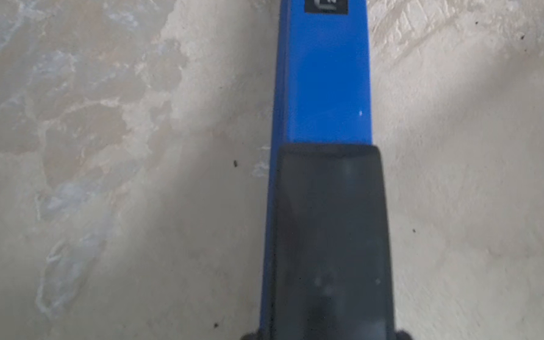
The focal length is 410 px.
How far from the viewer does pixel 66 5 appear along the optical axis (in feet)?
0.518

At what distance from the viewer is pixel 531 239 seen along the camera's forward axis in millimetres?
148

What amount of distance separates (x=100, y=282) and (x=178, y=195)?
33 millimetres

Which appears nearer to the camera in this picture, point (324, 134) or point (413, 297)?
point (324, 134)

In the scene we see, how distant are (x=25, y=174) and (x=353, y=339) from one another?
0.391ft

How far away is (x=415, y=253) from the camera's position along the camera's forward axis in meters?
0.146

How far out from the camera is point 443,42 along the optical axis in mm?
162

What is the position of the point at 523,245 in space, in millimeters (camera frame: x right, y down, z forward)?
(95, 27, 148)

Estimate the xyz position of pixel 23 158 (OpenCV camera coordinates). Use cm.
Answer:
(-8.1, -0.5, 14.7)

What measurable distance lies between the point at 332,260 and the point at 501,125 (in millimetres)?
113

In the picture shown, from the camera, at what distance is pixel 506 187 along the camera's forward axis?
0.151 m

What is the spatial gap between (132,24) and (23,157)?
0.056m

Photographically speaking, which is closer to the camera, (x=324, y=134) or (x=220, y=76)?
(x=324, y=134)

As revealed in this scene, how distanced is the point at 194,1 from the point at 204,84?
3.3 cm

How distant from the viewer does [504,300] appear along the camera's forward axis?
144 millimetres

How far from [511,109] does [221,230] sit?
0.407 ft

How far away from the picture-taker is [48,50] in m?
0.154

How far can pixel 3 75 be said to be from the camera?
0.499 feet

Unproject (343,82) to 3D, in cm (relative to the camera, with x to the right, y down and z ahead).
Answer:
(1.9, -2.2, 10.6)

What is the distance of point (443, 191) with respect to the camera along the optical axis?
15.0cm
